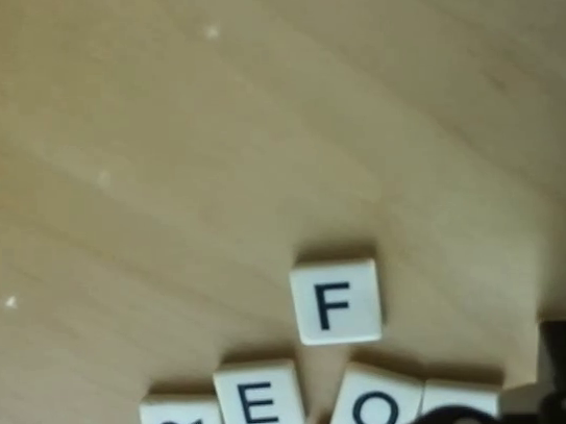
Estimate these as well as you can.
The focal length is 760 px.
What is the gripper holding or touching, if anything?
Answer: Nothing that can be seen.
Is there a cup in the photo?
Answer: No, there is no cup in view.
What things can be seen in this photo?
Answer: There are several white letter tiles on a wooden surface, and some dark objects at the lower right edge.
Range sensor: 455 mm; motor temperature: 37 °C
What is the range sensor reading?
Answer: The range sensor reads 455 mm.
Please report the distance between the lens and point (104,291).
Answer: The camera is 18.5 cm from point (104,291).
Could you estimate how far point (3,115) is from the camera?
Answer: It's roughly 17.7 cm from the lens.
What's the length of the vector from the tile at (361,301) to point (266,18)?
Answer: About 6.2 cm apart.
